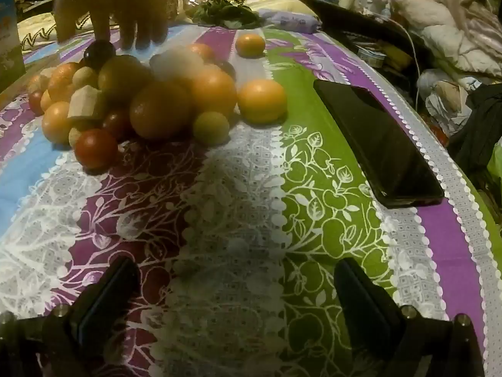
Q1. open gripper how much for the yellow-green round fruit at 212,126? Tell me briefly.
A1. I'd put it at 2.4 centimetres.

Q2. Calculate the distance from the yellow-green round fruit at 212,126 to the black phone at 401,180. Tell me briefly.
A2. approx 14.0 centimetres

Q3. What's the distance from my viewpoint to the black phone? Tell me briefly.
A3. It's roughly 13.6 centimetres from the lens.

